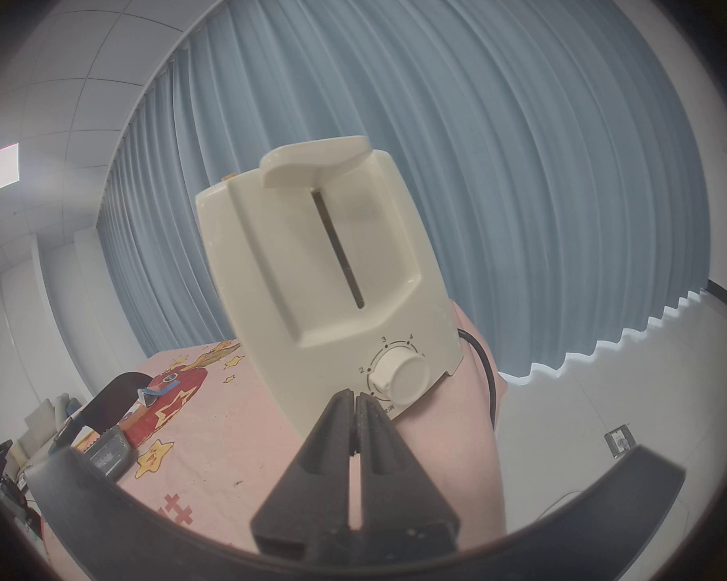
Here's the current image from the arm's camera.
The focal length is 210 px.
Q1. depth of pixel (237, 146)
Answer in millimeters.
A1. Relative to the camera, pixel (237, 146) sits at a depth of 721 millimeters.

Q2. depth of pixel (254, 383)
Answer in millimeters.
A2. Relative to the camera, pixel (254, 383) sits at a depth of 215 millimeters.

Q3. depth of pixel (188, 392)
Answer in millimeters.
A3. Relative to the camera, pixel (188, 392) sits at a depth of 237 millimeters.

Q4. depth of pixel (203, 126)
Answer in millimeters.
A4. Relative to the camera, pixel (203, 126) sits at a depth of 716 millimeters.

